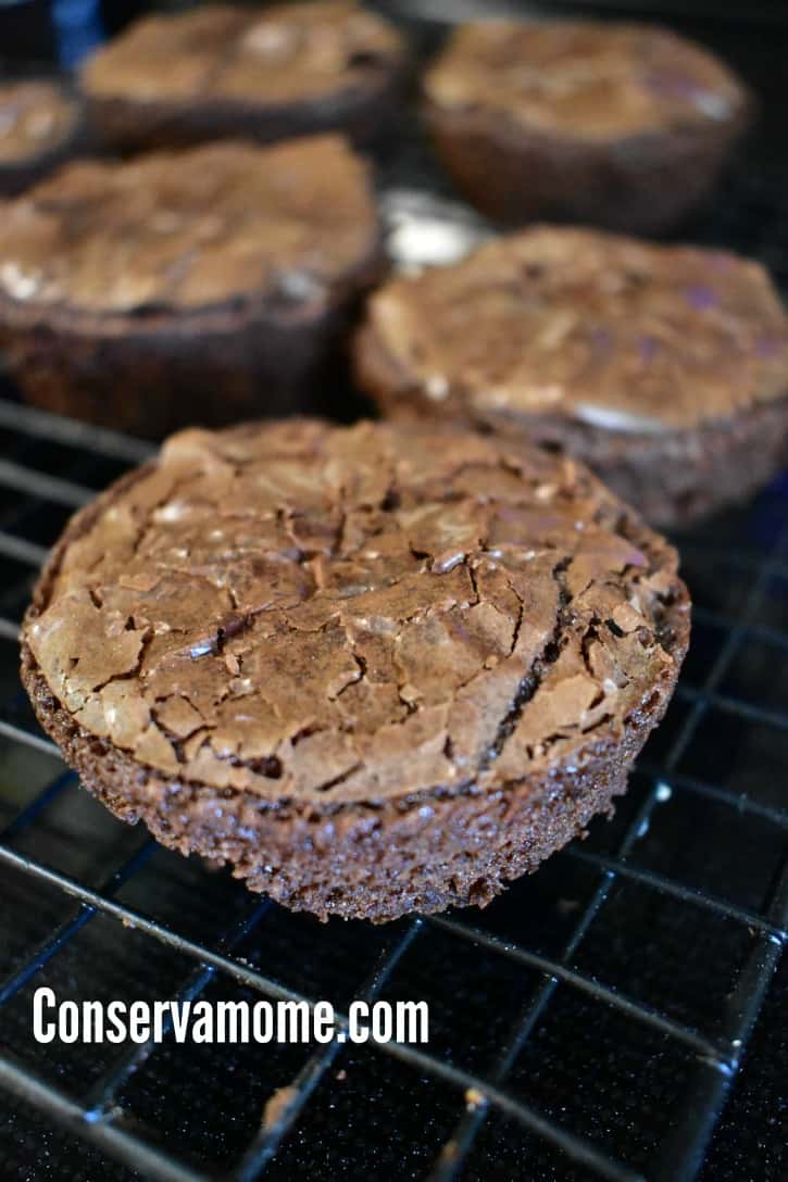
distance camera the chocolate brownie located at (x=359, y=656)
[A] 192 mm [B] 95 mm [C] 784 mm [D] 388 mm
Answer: A
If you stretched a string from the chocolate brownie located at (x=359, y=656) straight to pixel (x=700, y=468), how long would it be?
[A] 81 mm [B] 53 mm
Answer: A
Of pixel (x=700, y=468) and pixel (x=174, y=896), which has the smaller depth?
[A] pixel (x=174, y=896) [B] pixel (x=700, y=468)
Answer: A
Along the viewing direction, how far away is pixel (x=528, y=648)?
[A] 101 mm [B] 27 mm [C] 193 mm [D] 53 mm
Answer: C
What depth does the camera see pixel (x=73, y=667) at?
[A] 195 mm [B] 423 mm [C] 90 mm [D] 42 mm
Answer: A
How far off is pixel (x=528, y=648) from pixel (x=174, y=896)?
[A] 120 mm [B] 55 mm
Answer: B
